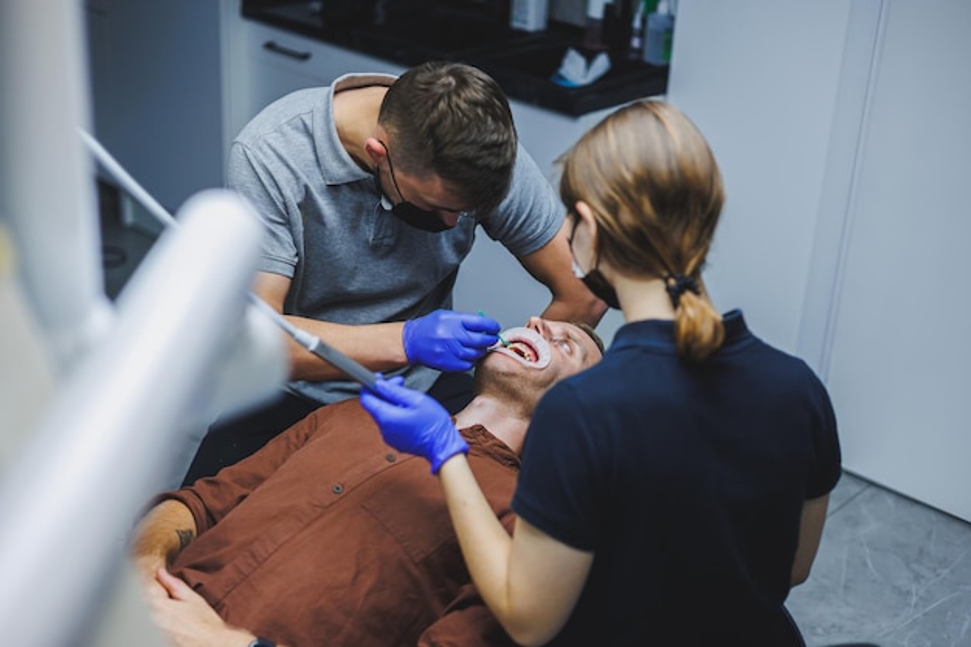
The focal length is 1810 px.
As the crow flies, pixel column 853, row 124 to the gray polo shirt located at column 362, row 227 is 1.22 m.
The black face mask located at column 594, row 280 appears at a camera distance of 2.12 m.
Of the gray polo shirt located at column 362, row 227 and the dental handpiece located at column 318, row 346, the one with the larger depth is the gray polo shirt.
Relative to the camera, pixel column 400, row 545 is deeper than pixel column 72, row 343 by 1.31 m.
In the depth comparison of the blue latex glove located at column 413, row 422 and pixel column 853, row 124, the closer one is the blue latex glove located at column 413, row 422.
Measured from the camera, pixel column 660, row 466 is 1.97 m away.
The blue latex glove located at column 413, row 422 and the dental handpiece located at column 318, row 346 are 0.21 m apart.
